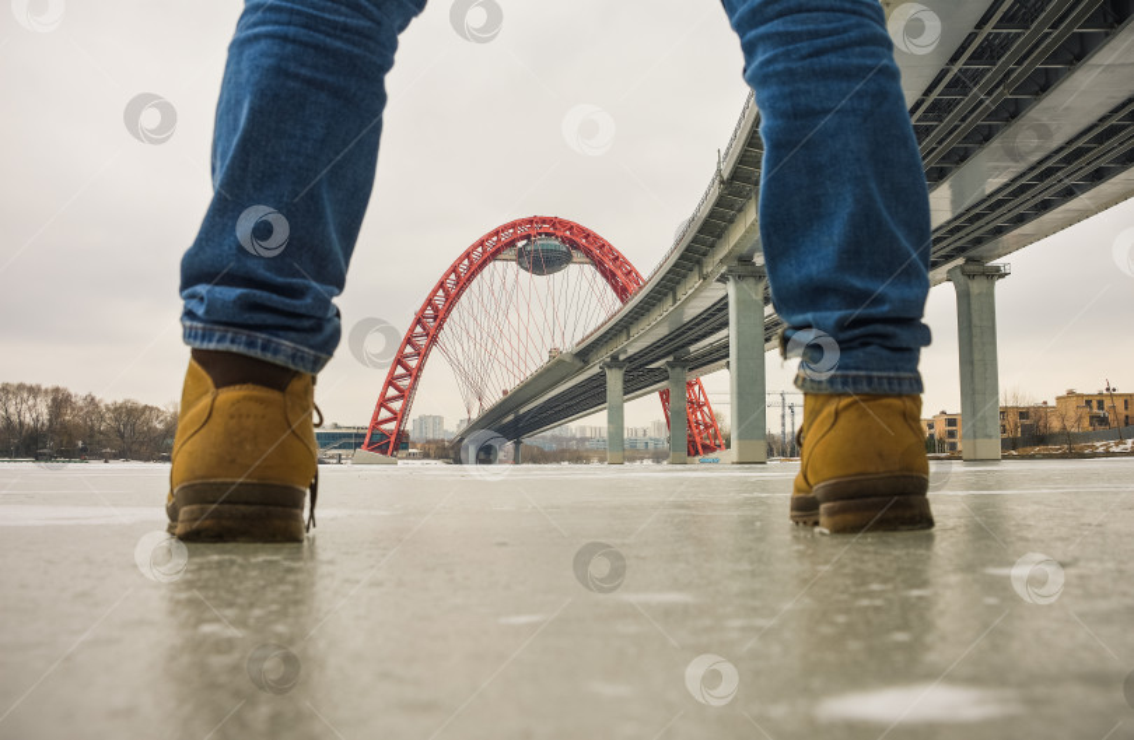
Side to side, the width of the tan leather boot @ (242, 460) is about eleven centimetres.
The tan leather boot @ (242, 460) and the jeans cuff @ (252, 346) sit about eight centimetres from each other.
